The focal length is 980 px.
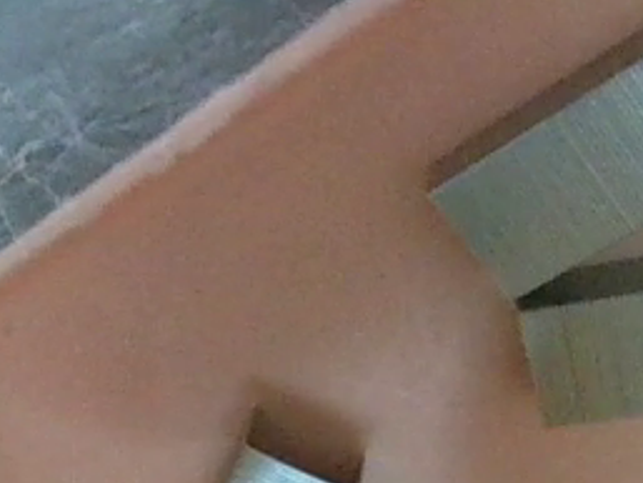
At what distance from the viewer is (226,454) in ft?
0.34

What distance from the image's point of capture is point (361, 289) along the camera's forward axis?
9.3cm

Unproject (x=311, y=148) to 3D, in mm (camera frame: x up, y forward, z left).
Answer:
(8, 87, 1)

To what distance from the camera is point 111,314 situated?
99 mm

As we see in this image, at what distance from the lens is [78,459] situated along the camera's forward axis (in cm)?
10.9

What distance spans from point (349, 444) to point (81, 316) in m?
0.03

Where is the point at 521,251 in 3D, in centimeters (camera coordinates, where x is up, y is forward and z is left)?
(-0.1, 8.3, -1.7)

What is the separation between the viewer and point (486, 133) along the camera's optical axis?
8.3cm

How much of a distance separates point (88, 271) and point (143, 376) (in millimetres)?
13

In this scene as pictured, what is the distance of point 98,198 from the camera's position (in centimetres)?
9.5

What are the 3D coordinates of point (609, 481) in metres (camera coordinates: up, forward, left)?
(-0.024, 0.099, -0.028)

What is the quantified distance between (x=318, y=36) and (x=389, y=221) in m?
0.02

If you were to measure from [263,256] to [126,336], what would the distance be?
18mm

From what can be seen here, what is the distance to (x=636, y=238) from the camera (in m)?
0.09

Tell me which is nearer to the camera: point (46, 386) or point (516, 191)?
point (516, 191)

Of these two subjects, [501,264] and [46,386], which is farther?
[46,386]

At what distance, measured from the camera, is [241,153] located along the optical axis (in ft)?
0.29

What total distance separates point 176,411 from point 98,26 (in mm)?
41

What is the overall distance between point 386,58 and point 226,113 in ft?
0.05

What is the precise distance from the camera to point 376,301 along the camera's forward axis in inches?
3.68

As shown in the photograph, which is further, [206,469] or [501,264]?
[206,469]
